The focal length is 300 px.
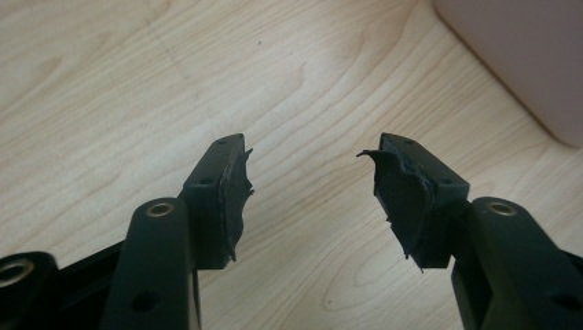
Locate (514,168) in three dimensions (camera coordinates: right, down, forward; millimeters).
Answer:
(139, 2, 184)

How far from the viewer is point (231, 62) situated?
0.198 m

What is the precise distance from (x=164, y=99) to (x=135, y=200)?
6.5cm

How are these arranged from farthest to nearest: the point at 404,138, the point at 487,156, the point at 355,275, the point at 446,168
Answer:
the point at 487,156 > the point at 355,275 > the point at 404,138 > the point at 446,168

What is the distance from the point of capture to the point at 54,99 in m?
0.190

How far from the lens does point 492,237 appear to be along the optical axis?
6.3 cm

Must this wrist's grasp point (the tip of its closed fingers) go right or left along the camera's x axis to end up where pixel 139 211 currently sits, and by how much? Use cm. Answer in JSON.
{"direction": "left", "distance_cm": 4.2}

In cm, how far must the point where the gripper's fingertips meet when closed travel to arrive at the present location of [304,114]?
8.7

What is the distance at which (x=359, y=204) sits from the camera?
0.176 metres

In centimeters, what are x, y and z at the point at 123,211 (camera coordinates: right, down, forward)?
(-9.8, 2.7, 17.3)

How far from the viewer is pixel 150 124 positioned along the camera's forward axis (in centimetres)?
18.6

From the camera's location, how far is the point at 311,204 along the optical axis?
0.175 meters

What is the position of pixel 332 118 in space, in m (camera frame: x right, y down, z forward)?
(0.026, -0.029, 0.189)

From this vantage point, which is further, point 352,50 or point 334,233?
point 352,50

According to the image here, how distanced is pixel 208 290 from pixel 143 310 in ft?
0.395

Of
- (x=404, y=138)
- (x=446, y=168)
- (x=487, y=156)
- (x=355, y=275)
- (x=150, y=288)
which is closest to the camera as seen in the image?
(x=150, y=288)

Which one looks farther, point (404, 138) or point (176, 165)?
point (176, 165)

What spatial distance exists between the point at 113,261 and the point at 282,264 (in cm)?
10.9

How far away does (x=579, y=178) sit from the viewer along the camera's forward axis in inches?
7.22

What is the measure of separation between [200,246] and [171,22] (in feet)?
0.602

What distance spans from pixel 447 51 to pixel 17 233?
0.291 metres

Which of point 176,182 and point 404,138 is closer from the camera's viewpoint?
point 404,138

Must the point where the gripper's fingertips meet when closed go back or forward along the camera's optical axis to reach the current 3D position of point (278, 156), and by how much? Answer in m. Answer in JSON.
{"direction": "forward", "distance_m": 0.074}

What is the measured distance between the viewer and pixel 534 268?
5.5 cm

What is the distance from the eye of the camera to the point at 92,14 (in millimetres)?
206

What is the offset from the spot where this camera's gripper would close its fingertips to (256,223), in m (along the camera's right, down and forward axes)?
(-0.025, 0.038, 0.063)

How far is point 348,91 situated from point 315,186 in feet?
0.220
